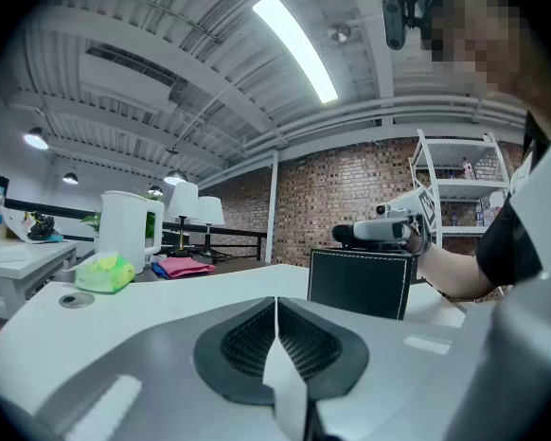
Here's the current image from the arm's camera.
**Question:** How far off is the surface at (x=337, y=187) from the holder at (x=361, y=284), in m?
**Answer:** 2.03 meters

